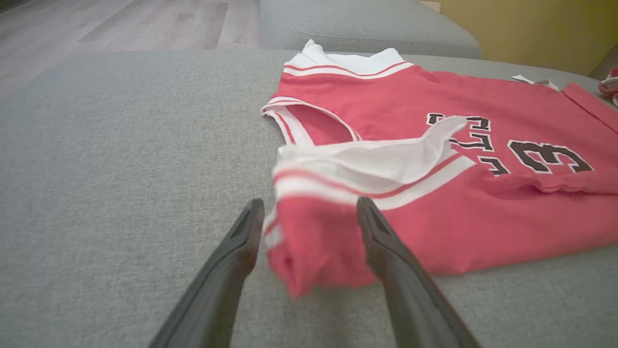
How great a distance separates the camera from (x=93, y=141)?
0.177m

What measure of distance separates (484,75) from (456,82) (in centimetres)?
10.6

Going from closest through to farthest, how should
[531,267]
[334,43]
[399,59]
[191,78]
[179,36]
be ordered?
[531,267]
[191,78]
[399,59]
[334,43]
[179,36]

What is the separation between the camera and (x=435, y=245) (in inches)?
5.31

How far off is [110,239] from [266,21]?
38.10 inches

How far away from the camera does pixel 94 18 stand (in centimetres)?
140.8

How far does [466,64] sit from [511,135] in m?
0.214

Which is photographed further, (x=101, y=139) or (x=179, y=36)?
(x=179, y=36)

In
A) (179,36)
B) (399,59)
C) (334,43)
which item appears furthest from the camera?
(179,36)

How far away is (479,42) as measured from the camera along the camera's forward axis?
2.234ft

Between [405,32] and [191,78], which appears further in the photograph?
[405,32]

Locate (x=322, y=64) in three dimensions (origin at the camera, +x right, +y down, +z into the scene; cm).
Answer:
(1.5, -13.4, 26.2)

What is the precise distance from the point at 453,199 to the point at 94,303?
0.208m

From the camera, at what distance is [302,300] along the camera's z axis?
121mm

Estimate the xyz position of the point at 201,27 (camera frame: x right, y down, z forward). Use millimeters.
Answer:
(-661, -961, 1414)

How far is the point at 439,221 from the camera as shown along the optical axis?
0.143m

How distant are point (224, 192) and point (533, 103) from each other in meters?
0.338

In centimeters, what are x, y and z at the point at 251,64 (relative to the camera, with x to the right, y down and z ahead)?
(-7.1, -14.8, 28.8)

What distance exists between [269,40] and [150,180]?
0.741m

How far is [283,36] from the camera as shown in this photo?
22.83 inches

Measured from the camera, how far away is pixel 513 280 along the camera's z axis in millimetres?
137

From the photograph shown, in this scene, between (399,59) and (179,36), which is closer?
(399,59)

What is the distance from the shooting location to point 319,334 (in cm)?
11.3
